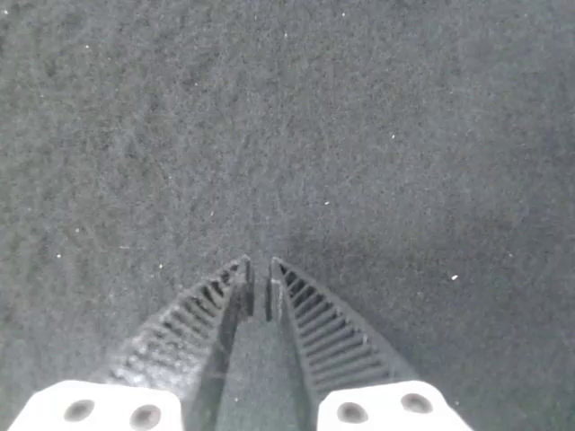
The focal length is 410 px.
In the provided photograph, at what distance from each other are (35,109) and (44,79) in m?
0.012

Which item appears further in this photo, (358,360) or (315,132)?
(315,132)

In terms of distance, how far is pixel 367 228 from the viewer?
13.4 cm

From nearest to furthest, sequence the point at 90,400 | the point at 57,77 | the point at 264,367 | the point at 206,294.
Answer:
the point at 90,400
the point at 206,294
the point at 264,367
the point at 57,77

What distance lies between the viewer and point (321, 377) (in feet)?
0.281

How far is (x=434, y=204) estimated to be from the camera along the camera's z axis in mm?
132

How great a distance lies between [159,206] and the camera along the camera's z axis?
145 millimetres

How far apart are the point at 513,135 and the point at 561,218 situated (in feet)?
0.099

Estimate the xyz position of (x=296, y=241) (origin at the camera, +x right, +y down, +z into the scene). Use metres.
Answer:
(0.005, 0.011, 0.137)

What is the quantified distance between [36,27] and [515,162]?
0.592 ft

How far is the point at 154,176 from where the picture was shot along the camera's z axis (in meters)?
0.146

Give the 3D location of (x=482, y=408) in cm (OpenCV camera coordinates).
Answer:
(6.1, 6.1, 12.5)

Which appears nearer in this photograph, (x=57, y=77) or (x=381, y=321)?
(x=381, y=321)

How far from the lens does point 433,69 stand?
0.452 feet

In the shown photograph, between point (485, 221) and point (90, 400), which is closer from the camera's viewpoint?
point (90, 400)

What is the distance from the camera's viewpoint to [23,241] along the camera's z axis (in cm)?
15.0

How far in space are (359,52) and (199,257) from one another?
0.090 meters

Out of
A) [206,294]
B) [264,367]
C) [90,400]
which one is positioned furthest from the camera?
[264,367]

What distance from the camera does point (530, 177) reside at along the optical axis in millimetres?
130

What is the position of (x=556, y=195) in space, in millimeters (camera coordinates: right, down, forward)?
(86, -4, 129)

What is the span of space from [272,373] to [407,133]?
9.1 cm

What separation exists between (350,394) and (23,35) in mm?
173

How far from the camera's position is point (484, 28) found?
138 millimetres
